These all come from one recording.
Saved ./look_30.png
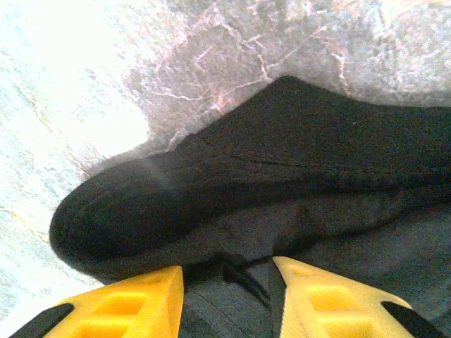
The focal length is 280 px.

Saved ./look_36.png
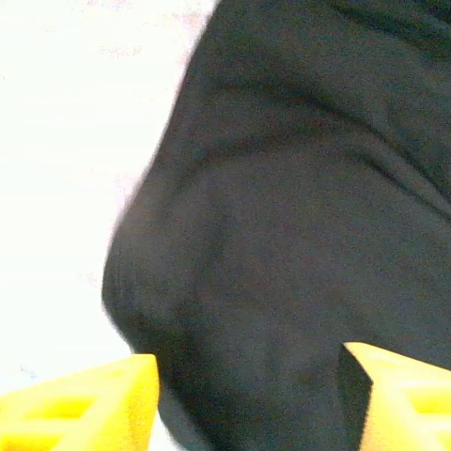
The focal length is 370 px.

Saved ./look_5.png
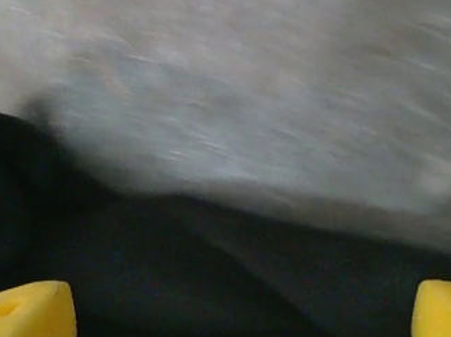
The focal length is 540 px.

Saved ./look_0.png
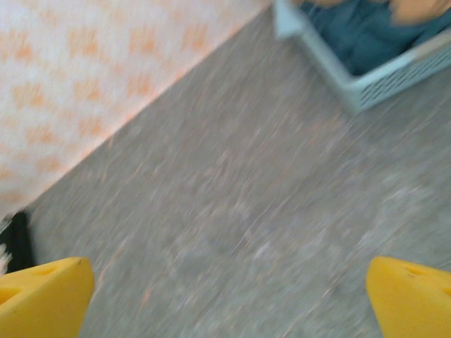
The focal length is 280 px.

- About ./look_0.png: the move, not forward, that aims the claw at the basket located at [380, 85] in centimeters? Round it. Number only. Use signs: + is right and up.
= [17, 2]
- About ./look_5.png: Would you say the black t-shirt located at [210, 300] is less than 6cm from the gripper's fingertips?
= yes
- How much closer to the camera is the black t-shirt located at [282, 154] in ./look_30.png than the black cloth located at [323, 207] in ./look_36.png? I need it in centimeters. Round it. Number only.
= 10
